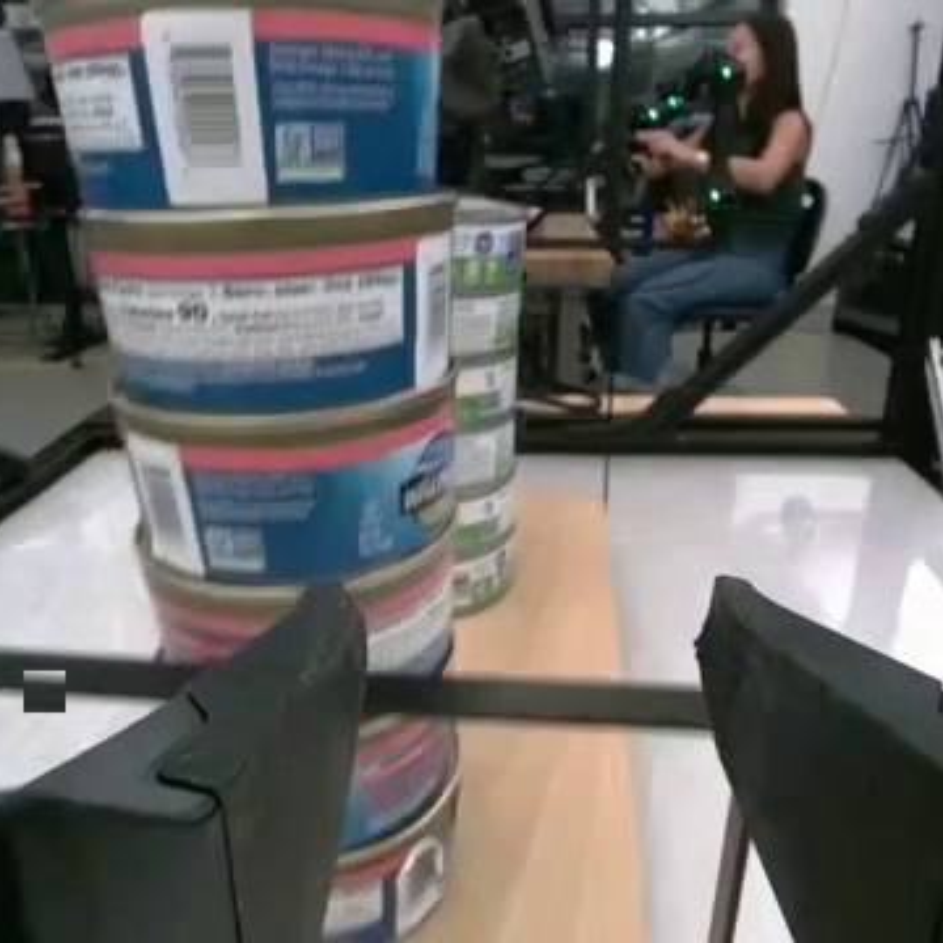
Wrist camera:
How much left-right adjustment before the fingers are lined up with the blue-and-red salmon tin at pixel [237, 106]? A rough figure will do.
2 in left.
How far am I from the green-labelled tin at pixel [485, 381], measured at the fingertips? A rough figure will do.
11 in.
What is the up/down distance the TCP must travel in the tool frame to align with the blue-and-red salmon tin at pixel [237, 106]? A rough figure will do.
3 in up.
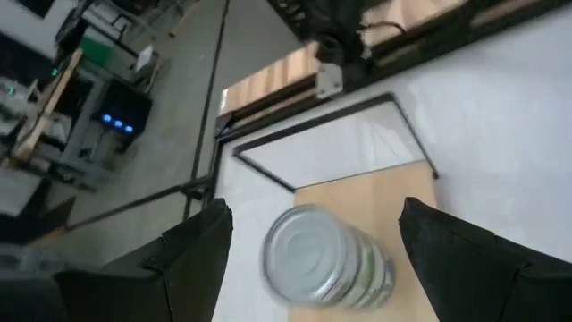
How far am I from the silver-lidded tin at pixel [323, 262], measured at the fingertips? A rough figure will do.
6 in.
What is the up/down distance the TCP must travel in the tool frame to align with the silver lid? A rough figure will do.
4 in down.
